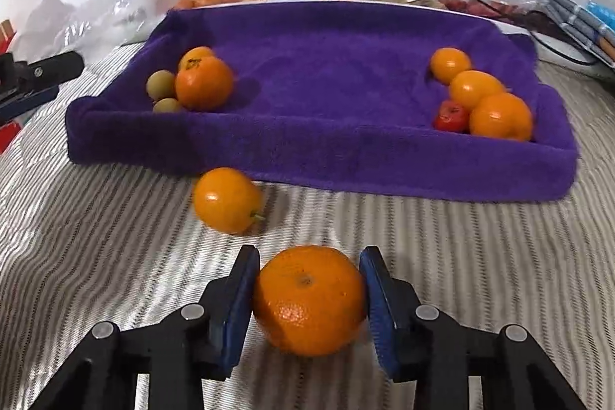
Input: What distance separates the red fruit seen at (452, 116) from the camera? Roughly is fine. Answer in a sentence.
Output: Along the camera's viewing axis, the red fruit seen at (452, 116) is 16 cm out.
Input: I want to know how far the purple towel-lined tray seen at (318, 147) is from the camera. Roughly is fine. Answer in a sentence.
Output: From where the picture was taken, the purple towel-lined tray seen at (318, 147) is about 15 cm away.
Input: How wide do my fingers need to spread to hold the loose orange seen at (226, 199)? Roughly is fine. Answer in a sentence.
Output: The breadth of the loose orange seen at (226, 199) is about 3 cm.
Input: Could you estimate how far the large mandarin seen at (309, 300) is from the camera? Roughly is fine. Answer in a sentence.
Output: The camera is separated from the large mandarin seen at (309, 300) by 9 cm.
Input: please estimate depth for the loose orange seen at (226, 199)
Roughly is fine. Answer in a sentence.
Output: Along the camera's viewing axis, the loose orange seen at (226, 199) is 13 cm out.
